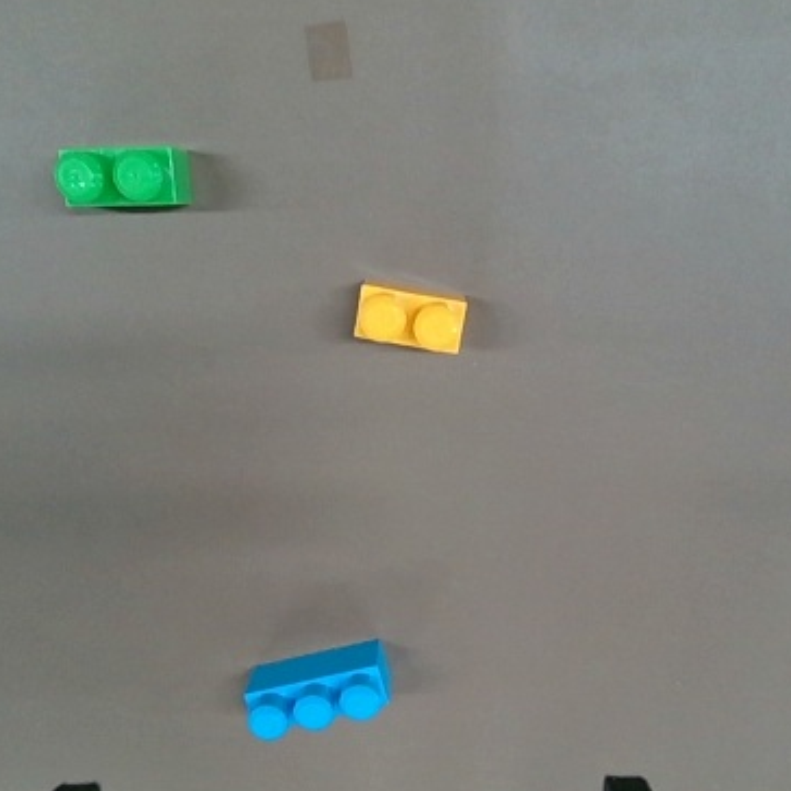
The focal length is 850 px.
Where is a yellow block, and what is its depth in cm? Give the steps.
Location: (409, 316)
Opposite edges: (357, 309), (464, 328)
Apparent span = sqrt((464 - 357)^2 + (328 - 309)^2) = 109 px
Real span: about 6.2 cm
Depth = focal length * real span / apparent span = 850 * 6.2 / 109 = 48.3 cm
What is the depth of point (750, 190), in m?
0.506
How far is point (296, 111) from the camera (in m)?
0.492
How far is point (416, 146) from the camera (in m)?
0.498
